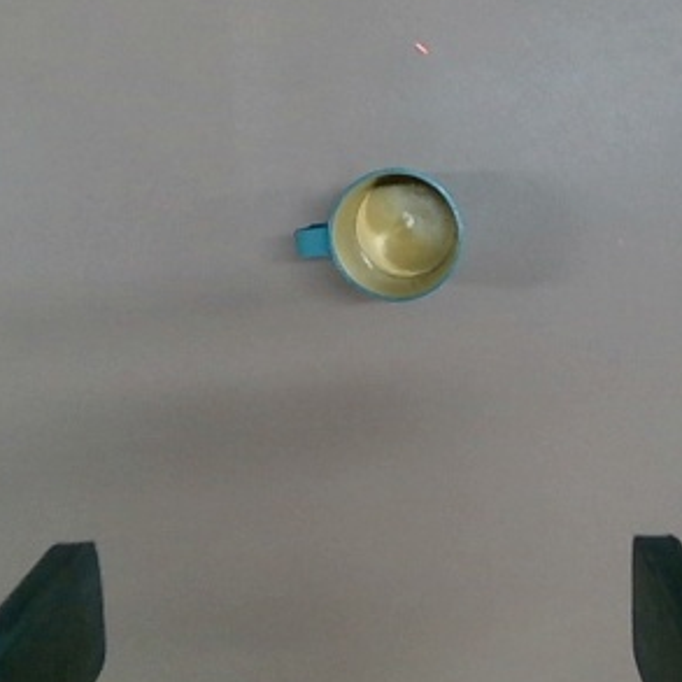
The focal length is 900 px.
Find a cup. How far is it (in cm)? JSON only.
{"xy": [392, 233], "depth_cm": 63.5}
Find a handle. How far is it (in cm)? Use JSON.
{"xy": [315, 245], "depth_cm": 63.1}
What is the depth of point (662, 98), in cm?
63.2
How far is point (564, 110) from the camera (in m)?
0.635
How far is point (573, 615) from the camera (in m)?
0.651
